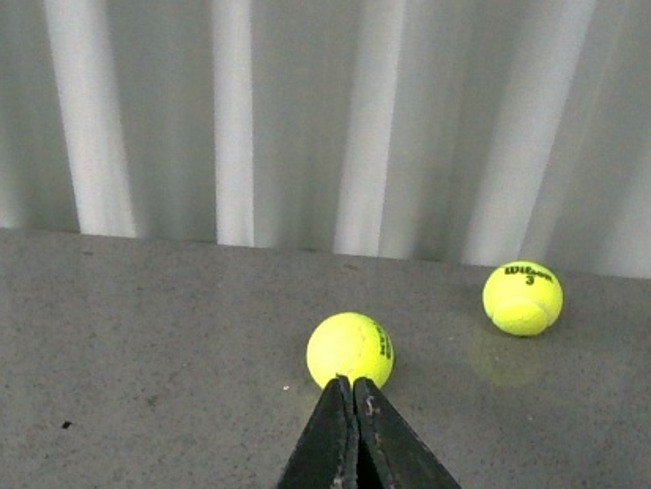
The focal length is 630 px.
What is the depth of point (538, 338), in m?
0.585
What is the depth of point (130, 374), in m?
0.509
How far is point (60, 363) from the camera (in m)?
0.516
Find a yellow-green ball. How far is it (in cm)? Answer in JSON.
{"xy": [524, 294], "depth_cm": 55.1}
